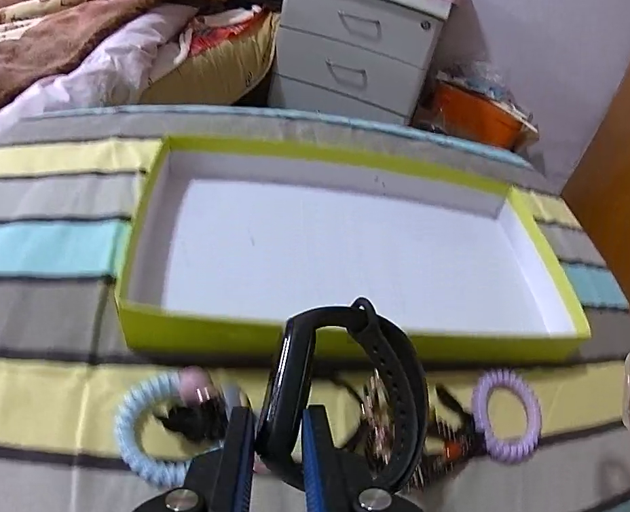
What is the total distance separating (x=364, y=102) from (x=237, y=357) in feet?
3.161

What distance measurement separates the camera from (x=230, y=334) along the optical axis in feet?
0.596

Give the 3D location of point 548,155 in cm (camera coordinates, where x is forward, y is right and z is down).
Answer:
(134.6, 86.6, -39.2)

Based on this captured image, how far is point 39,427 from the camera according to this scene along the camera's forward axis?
14.8cm

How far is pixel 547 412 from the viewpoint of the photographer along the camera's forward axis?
0.711ft

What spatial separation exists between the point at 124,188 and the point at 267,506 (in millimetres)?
225

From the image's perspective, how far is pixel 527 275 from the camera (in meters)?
0.298

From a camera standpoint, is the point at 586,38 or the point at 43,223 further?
the point at 586,38

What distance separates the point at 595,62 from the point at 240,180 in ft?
4.666

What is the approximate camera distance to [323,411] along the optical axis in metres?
0.115

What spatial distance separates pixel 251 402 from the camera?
7.27 inches

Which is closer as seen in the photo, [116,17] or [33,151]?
[33,151]

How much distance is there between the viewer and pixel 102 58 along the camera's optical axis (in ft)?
1.785

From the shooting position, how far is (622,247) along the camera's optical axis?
86.5cm

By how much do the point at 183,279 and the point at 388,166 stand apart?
6.84 inches

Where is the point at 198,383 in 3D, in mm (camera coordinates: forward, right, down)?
(162, -48, 52)

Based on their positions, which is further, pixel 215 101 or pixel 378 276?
pixel 215 101
